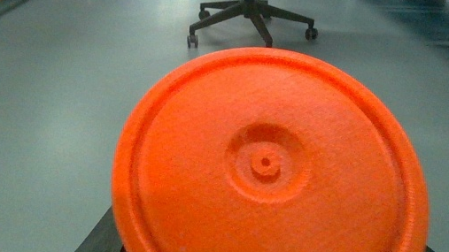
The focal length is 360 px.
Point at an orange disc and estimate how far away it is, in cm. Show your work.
Location: (268, 185)
Opposite edges: (112, 176), (422, 176)
Apparent size = 422 - 112 = 310 px
Real size ≈ 5.5 cm
Depth = focal length × real size / apparent size = 360 × 5.5 / 310 = 6.4 cm
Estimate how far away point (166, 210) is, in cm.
6.3
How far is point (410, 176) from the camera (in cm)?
6.2
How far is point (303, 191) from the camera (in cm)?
6.3
